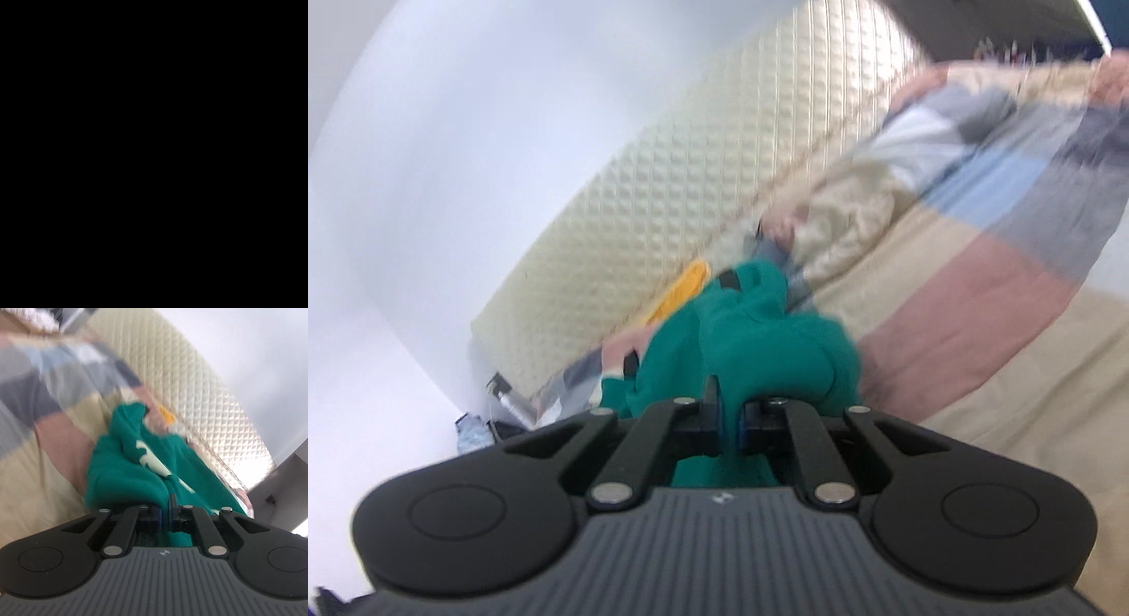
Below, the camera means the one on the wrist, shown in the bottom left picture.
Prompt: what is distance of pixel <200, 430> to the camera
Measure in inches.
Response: 43.9 inches

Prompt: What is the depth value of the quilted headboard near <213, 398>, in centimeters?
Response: 102.2 centimeters

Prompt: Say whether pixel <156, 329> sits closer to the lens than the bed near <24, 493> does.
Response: no

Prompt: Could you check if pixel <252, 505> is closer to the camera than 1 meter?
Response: no

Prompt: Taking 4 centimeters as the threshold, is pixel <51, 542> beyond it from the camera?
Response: yes

